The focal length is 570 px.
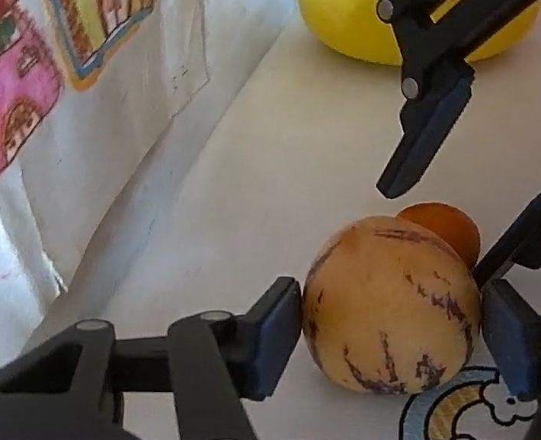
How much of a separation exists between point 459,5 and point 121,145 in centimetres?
13.5

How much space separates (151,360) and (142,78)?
6.08 inches

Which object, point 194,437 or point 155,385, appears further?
point 155,385

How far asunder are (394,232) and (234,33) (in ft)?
0.762

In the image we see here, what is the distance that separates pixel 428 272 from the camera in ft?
0.443

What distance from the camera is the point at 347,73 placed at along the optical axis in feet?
1.142

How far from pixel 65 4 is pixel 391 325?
0.464 ft

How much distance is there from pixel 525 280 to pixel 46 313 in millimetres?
166

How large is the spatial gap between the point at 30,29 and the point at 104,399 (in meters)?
0.119

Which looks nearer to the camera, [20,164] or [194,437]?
[194,437]

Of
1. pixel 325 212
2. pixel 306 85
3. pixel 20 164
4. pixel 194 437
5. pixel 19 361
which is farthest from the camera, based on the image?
pixel 306 85

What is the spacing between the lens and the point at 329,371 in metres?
0.147

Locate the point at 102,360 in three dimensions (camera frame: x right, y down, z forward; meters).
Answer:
(-0.029, 0.023, 0.090)

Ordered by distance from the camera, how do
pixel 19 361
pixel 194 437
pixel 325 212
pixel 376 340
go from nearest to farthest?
1. pixel 194 437
2. pixel 19 361
3. pixel 376 340
4. pixel 325 212

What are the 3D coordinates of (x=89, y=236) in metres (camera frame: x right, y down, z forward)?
(-0.064, 0.007, 0.191)

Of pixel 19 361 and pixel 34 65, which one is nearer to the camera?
pixel 19 361

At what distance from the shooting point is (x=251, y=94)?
0.342 meters

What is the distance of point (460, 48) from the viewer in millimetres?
157

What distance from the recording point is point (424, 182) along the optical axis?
0.252 metres

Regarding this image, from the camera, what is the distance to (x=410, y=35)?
169 mm

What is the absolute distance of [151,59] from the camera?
0.771ft

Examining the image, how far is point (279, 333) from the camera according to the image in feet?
0.410

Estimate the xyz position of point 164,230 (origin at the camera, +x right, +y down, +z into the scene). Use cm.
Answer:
(-4.7, 0.5, 24.4)
